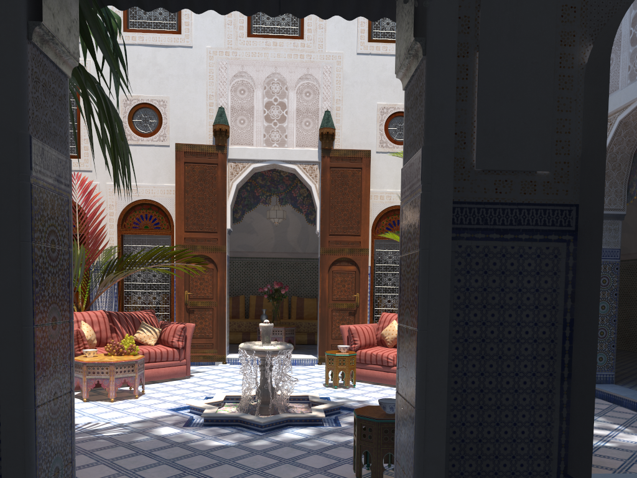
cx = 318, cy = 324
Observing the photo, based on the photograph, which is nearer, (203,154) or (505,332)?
(505,332)

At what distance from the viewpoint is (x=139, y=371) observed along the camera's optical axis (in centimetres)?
448

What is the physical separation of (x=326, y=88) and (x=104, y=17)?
4.39 m

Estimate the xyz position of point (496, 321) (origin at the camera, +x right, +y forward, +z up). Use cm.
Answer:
(61, 186, 1)

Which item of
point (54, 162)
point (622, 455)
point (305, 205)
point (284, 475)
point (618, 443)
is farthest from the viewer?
point (305, 205)

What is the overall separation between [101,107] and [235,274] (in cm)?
682

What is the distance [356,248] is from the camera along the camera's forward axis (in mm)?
6366

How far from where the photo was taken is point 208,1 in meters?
2.41

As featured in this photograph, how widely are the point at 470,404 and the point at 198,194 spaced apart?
5.04 meters

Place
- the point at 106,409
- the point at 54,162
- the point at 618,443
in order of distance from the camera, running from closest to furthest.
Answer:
1. the point at 54,162
2. the point at 618,443
3. the point at 106,409

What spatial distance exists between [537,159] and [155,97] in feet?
17.9

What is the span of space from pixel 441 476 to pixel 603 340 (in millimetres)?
3928

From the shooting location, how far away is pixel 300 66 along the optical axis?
6.26m

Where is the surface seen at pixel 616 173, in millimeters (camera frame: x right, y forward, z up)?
(2565, 4696, 1307)

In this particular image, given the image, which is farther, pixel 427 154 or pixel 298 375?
pixel 298 375

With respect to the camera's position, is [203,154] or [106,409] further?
[203,154]

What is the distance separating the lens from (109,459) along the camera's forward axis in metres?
2.83

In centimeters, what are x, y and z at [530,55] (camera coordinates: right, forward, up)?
(70, 180, 89)

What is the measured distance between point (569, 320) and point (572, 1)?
1060 mm

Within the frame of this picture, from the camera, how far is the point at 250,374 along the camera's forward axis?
3.94 meters

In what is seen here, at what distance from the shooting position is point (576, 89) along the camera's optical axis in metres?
1.83

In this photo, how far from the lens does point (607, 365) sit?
486 centimetres

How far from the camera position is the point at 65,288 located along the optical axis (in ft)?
5.62
